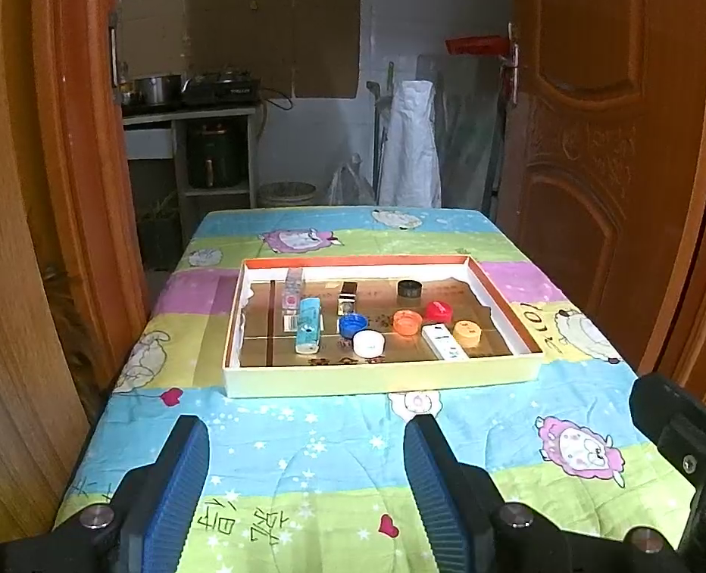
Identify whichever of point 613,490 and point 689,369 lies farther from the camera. Point 689,369.
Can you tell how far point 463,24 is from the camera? ~219.9 centimetres.
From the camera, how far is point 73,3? ~29.2 centimetres.
